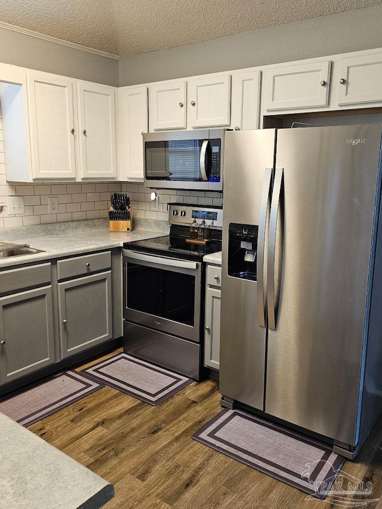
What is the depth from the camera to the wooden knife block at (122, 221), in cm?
387.3
